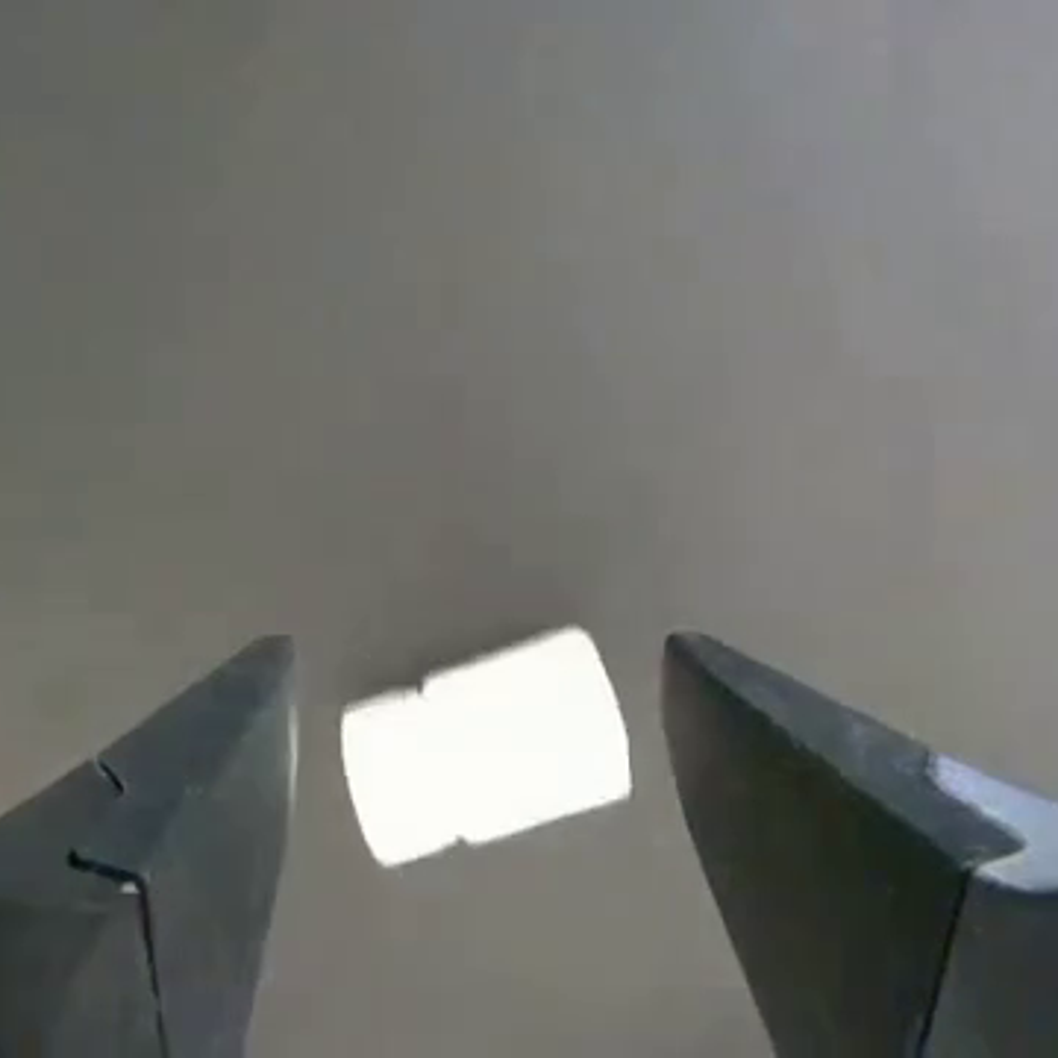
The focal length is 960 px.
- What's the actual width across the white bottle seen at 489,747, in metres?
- It's about 0.042 m across.
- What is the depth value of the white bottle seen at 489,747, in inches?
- Roughly 8.6 in from the viewpoint.
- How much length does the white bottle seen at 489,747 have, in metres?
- About 0.066 m.
